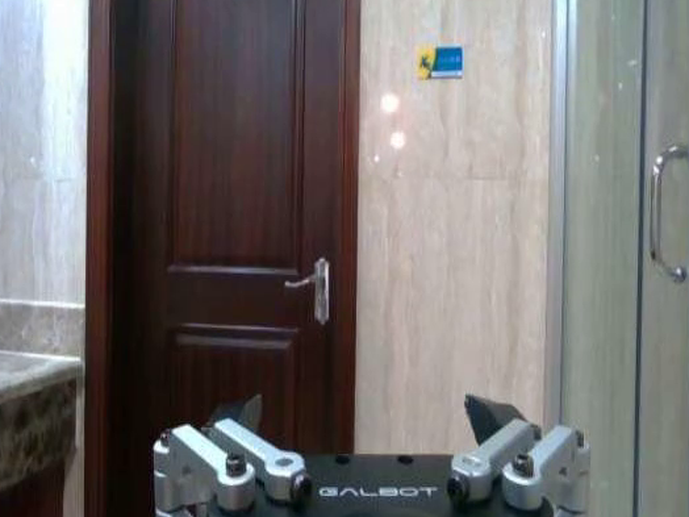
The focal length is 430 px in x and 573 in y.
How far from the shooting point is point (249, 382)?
1.328 m

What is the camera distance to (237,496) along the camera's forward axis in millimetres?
127

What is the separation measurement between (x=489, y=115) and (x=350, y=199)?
0.420 m

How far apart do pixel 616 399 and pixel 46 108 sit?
5.451ft

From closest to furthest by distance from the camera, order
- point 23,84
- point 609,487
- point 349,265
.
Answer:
point 609,487, point 349,265, point 23,84

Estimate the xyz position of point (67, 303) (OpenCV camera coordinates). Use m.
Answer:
(-0.866, 0.105, 1.317)

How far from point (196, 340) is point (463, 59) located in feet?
3.351

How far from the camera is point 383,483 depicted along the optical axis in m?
0.135

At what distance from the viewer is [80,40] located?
133.5cm

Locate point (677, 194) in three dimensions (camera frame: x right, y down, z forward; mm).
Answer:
(538, -78, 687)

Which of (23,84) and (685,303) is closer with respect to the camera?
(685,303)

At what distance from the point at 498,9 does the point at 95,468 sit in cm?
154.4

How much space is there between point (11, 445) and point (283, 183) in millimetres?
887

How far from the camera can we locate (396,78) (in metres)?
1.209

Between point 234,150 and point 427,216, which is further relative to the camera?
point 234,150

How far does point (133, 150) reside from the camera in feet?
4.561

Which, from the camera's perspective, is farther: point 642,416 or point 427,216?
point 427,216

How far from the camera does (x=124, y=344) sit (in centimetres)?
135.0

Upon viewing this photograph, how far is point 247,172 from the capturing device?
135.4cm

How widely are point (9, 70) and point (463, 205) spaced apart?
145.7cm

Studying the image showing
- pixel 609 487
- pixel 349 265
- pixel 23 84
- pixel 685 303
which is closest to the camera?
pixel 685 303

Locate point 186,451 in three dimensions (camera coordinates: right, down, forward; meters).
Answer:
(-0.055, 0.050, 0.146)

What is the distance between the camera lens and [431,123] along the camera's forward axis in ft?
3.916
